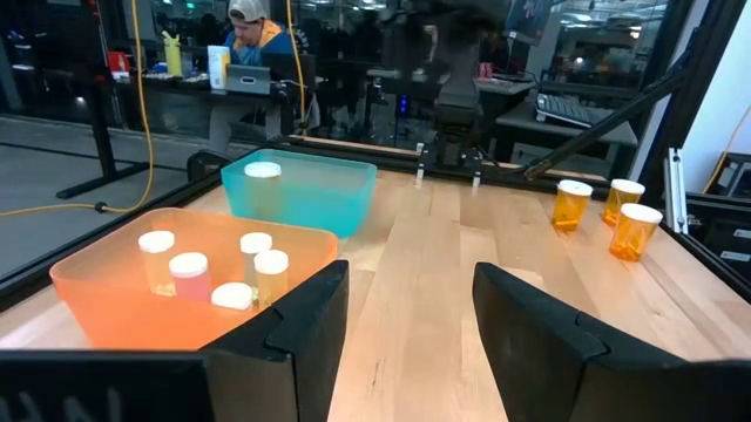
To reach the white cap located at 157,240, the hand has to go left.
Projected onto the approach axis, the distance from the fingertips to the white cap located at 157,240 comes to 19.6 cm.
